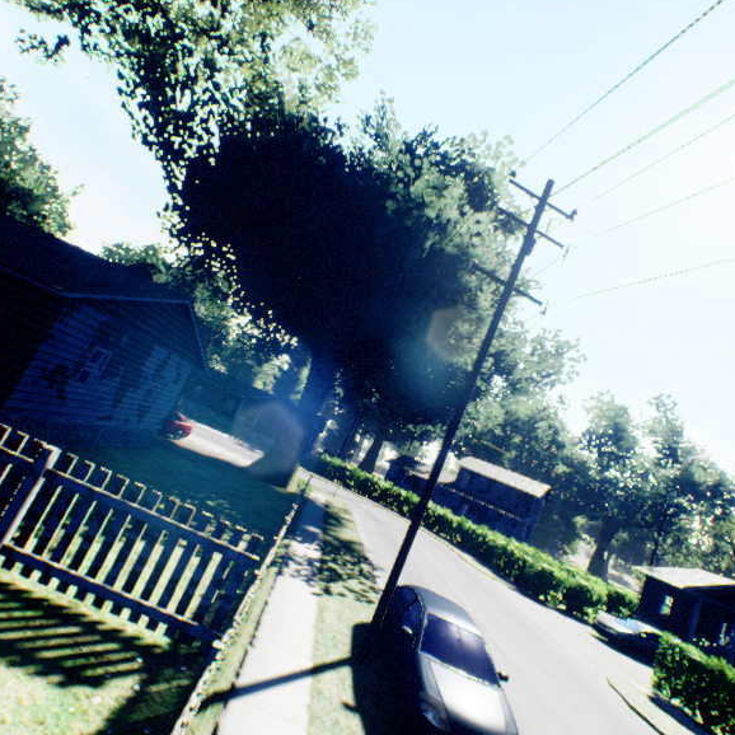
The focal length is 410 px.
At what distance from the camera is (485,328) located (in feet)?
71.7

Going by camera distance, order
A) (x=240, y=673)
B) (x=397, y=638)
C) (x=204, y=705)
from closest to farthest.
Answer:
(x=204, y=705) < (x=240, y=673) < (x=397, y=638)

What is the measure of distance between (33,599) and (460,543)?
34.0m

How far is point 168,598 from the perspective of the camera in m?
6.25

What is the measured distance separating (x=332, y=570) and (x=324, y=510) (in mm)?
10515

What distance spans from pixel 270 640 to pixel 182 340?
14.6 m

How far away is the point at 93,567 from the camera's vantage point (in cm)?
624

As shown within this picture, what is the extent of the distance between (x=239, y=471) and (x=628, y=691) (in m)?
20.6

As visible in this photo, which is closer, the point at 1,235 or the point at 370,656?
the point at 370,656

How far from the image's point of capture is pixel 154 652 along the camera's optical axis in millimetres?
5851

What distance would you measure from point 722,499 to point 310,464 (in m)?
77.9

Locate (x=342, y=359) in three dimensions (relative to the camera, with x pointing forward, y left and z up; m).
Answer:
(25.13, 1.50, 0.48)

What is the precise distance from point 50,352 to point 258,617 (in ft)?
30.1

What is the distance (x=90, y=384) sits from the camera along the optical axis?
13.8m

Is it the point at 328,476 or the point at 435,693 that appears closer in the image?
the point at 435,693

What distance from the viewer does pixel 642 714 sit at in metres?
12.1

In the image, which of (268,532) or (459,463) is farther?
(459,463)

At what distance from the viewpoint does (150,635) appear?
620 cm

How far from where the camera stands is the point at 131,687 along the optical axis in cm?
506

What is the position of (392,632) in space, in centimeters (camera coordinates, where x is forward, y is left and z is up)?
(807, -51, -537)

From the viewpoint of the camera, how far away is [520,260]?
994cm

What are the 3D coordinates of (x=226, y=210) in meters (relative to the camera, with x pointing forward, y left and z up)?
(19.87, 6.72, 7.51)

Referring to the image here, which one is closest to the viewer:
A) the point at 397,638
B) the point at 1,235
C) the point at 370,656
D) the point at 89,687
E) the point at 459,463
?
the point at 89,687
